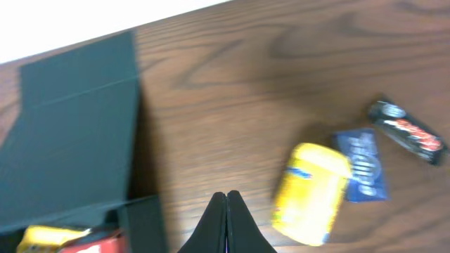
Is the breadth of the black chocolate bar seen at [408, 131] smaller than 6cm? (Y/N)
Y
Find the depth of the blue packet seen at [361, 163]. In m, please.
Roughly 0.243m from the viewpoint.
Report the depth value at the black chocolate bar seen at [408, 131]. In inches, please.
9.7in, roughly.
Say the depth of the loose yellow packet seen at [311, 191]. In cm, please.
It's 21.8cm away.
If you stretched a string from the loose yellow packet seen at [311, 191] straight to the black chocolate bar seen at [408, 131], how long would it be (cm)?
I get 13.3cm.
